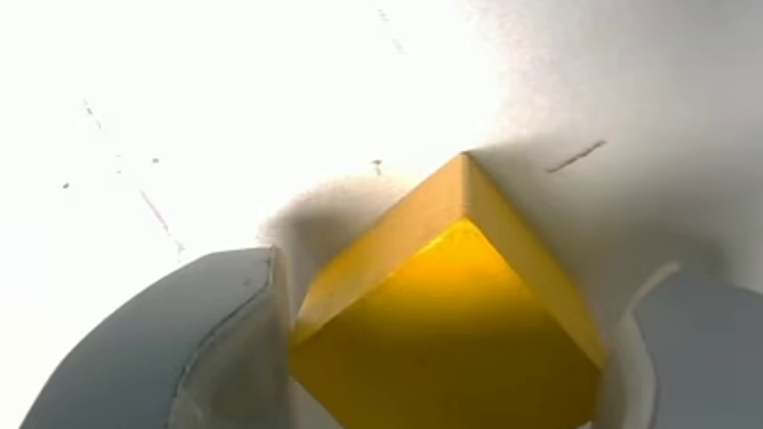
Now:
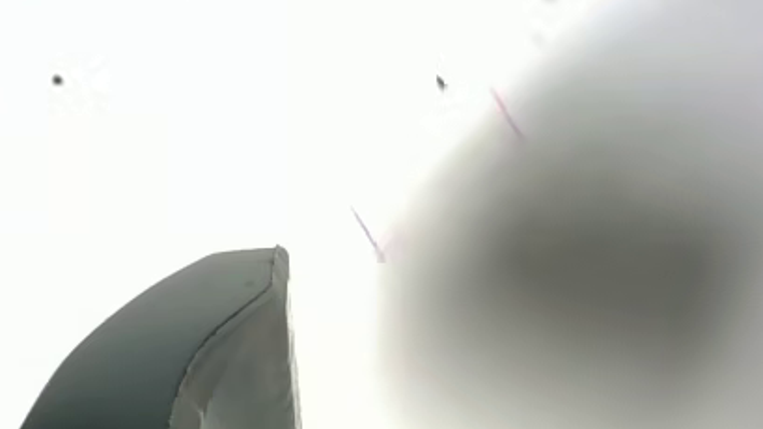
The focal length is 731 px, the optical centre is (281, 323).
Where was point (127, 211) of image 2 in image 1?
out of view
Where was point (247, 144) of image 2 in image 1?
out of view
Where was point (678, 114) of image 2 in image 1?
[708, 23]
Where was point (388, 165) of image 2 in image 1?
[180, 97]
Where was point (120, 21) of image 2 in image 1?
out of view
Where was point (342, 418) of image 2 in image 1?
out of view
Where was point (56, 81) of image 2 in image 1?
out of view
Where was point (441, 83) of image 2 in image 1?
out of view
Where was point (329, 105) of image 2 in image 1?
out of view
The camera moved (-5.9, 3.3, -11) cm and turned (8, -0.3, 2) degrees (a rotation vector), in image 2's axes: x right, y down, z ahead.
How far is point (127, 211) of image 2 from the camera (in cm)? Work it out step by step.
In image 1: out of view, so can't triangulate
Depth by eye ~ 28.8 cm
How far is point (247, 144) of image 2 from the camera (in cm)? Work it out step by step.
In image 1: out of view, so can't triangulate
Depth by eye ~ 26.9 cm
